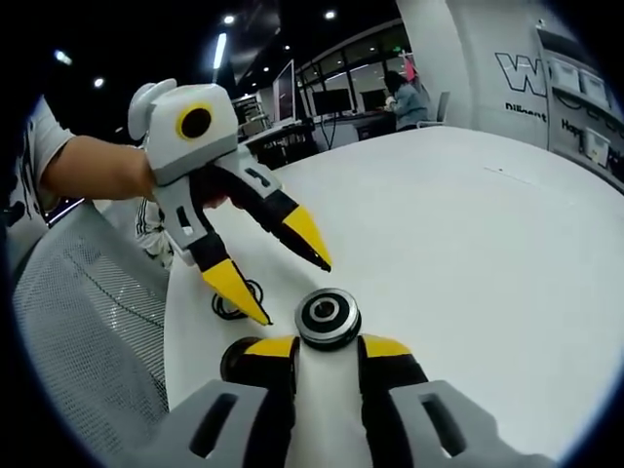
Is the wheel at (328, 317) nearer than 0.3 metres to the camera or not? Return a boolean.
true
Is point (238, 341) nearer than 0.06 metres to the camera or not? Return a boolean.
false
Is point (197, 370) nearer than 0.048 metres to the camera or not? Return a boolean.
false
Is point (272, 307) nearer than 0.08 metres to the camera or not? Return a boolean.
false
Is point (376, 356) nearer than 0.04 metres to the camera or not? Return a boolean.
false
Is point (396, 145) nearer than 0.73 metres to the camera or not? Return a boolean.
true
